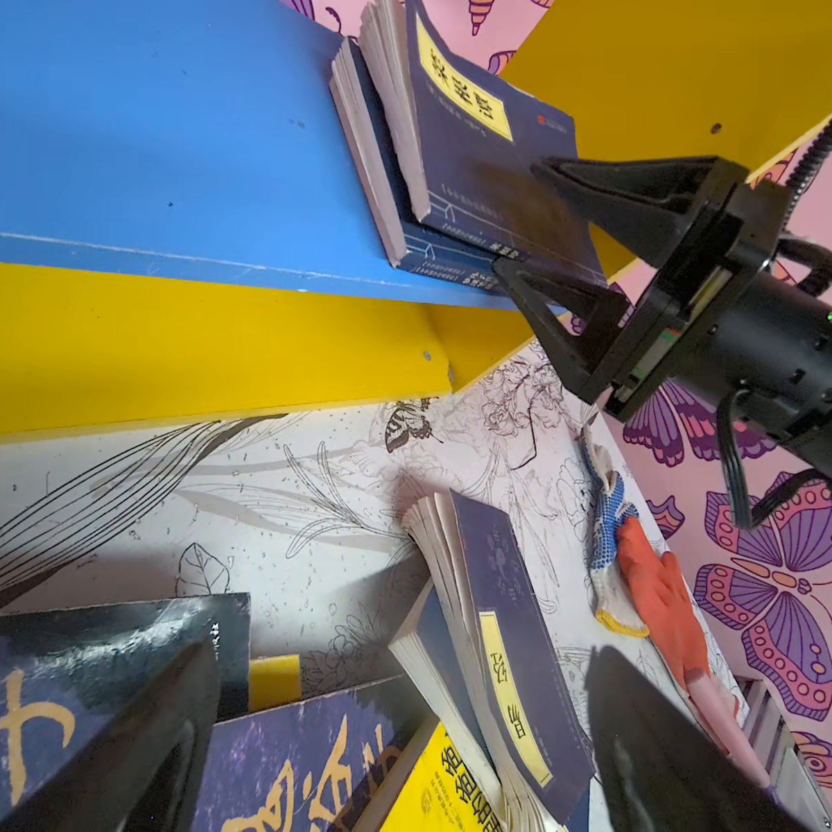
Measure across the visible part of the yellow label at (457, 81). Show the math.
Actual size ≈ 8.0 cm
Edge pixels: (417, 40), (512, 137)
Apparent size = √((512 - 417)² + (137 - 40)²) = 136 px
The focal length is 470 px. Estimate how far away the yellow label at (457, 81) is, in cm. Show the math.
Distance = focal length · actual size / apparent size = 470 · 8.0 / 136 = 27.6 cm
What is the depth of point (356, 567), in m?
0.320
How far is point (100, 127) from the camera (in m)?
0.170
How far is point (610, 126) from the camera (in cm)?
34.0
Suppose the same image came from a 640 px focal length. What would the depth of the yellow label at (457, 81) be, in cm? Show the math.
Distance = focal length · actual size / apparent size = 640 · 8.0 / 136 = 37.6 cm
